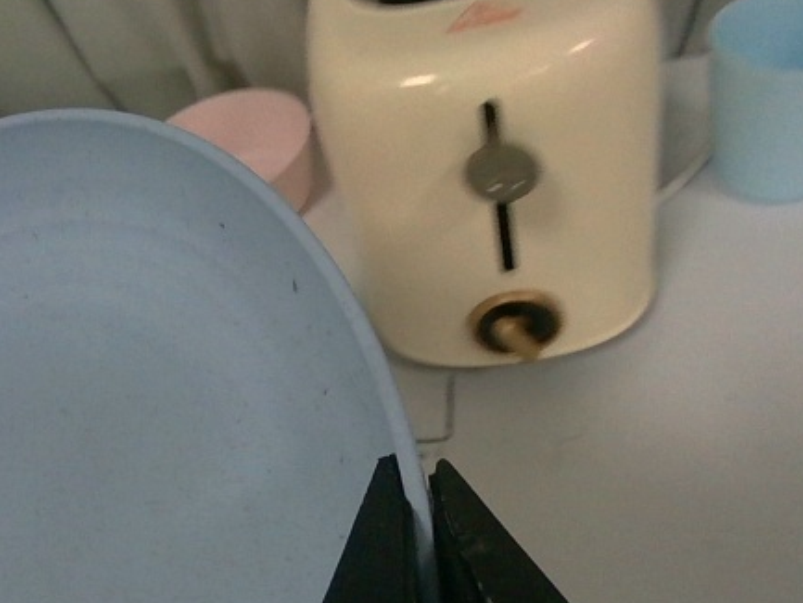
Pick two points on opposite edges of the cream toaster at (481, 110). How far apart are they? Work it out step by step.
True span ≈ 12.3 cm
Endpoints: (314, 110), (659, 110)
Span in pixels = 659 - 314 = 345 px
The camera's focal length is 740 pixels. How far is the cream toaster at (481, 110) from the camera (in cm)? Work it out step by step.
Distance from the camera = focal length * true span / span in pixels = 740 * 12.3 / 345 = 26.4 cm
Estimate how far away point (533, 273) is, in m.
0.289
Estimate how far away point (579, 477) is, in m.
0.296
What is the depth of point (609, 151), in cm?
25.7
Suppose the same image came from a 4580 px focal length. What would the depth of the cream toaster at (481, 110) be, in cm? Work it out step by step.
Distance from the camera = focal length * true span / span in pixels = 4580 * 12.3 / 345 = 163.3 cm
